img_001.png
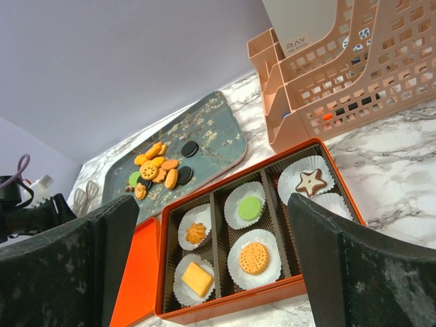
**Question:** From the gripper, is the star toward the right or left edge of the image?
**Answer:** Right

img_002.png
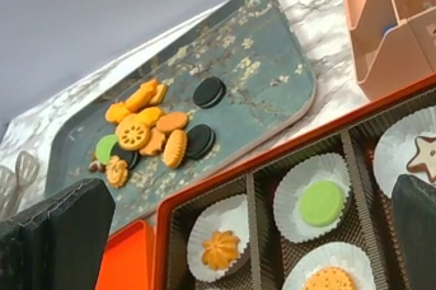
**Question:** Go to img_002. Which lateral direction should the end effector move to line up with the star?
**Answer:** Right

